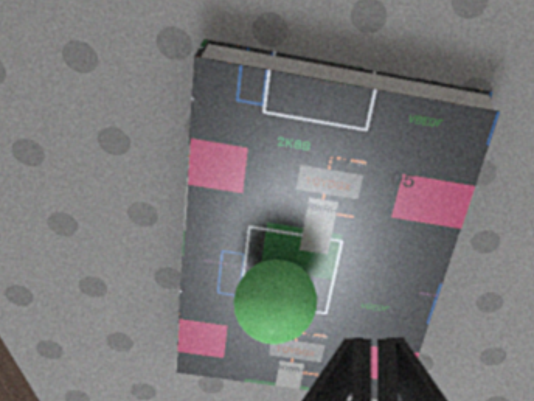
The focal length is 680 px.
In this image, the ball sits on the gripper's left.
Only counting the approach direction, the ball is forward of the fingertip plane by 15.3 centimetres.
The estimated depth of the book from the camera is 34.3 centimetres.
The remaining forward travel before the fingers are even with the spot at (430, 58) is 21.4 centimetres.
Seen from the wrist camera, the book is offset from the fingertips by 2.6 centimetres left.
Laterally, the spot at (142, 24) lies away from the gripper tips by 10.8 centimetres left.
Measured along the approach axis, the fingertips are short of the spot at (142, 24) by 21.4 centimetres.
The side of the gripper that the spot at (430, 58) is on is the right.
